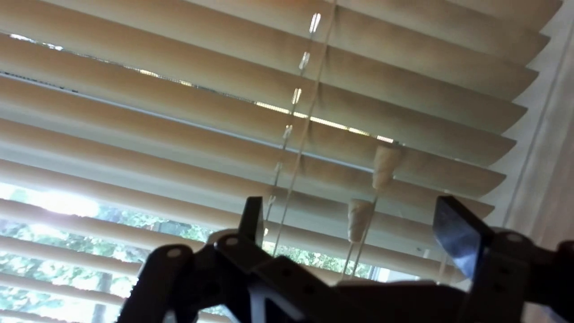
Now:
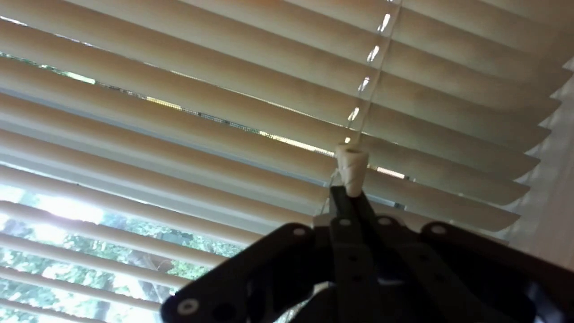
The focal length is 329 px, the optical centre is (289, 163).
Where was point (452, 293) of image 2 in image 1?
on the gripper
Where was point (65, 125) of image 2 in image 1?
out of view
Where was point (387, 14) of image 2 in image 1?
out of view
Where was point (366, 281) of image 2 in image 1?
on the gripper
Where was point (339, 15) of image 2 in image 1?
out of view
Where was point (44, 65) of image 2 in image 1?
out of view
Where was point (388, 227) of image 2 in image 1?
on the gripper
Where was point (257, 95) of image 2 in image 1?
[210, 45]
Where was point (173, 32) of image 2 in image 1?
out of view
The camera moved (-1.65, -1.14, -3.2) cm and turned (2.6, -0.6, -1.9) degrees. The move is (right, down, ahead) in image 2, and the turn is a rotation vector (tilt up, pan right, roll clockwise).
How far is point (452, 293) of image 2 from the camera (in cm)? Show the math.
In image 1: it moves with the camera, so can't triangulate
Estimated depth ≈ 8.2 cm
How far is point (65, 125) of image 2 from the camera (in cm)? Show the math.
In image 1: out of view, so can't triangulate
Estimated depth ≈ 19.8 cm
